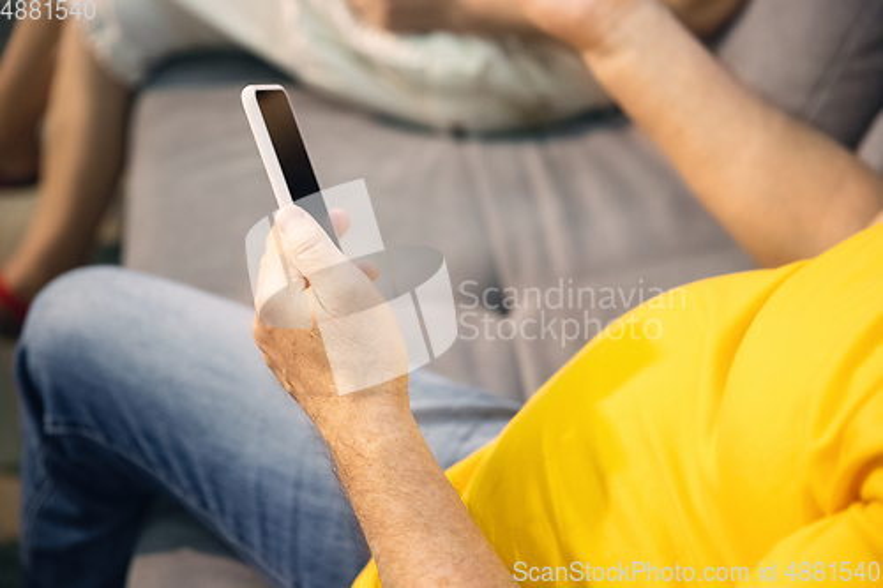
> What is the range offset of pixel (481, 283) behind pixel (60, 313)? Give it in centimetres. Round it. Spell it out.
thirteen centimetres
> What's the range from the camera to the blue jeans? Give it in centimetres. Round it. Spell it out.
sixty-six centimetres
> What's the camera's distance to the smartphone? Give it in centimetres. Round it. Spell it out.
fifty-eight centimetres
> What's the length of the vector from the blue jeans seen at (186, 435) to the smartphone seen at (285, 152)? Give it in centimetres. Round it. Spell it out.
twenty-four centimetres
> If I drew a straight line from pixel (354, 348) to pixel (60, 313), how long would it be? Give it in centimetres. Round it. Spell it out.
thirty-one centimetres
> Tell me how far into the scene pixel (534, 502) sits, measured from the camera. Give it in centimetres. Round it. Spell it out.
fifty-four centimetres
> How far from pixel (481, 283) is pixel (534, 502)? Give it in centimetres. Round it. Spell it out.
thirty-three centimetres
